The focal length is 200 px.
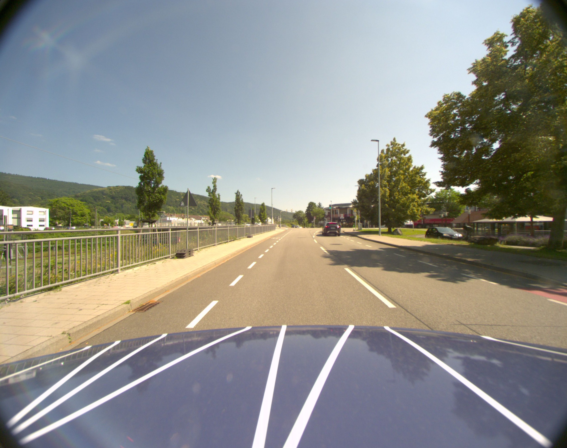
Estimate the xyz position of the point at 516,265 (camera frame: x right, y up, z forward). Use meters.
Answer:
(7.99, -1.35, 6.87)

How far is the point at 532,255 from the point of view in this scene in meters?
8.30

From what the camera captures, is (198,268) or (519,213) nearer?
(198,268)

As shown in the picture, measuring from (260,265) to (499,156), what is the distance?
10.7 meters

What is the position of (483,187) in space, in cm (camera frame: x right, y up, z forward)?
(863, 167, 863)

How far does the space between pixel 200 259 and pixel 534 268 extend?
40.1 feet

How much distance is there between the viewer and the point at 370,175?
95.6 ft

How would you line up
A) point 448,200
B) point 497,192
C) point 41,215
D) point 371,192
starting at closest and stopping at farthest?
point 497,192 → point 371,192 → point 448,200 → point 41,215

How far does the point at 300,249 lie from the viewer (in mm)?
12604

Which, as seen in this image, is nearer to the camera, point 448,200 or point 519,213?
point 519,213

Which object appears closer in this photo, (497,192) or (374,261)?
(374,261)

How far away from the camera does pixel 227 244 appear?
48.3 ft

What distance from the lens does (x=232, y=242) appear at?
16.6m

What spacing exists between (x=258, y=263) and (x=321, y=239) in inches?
466

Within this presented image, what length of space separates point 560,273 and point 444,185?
5.48m

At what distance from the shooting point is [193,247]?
34.4 feet

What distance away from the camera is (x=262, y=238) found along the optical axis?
20446 millimetres

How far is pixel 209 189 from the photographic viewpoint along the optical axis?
16501 mm

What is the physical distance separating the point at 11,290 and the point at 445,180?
15899 mm

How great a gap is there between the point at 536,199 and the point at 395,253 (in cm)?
521

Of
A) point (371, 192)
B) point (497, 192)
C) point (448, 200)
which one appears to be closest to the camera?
point (497, 192)

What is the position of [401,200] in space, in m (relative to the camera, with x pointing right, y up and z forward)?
(13.62, 3.00, 23.14)

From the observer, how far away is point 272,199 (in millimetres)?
43268
